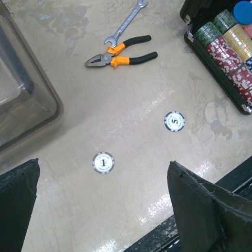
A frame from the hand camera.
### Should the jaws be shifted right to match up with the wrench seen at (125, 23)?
yep

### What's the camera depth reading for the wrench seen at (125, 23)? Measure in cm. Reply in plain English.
The wrench seen at (125, 23) sits 45.9 cm from the camera.

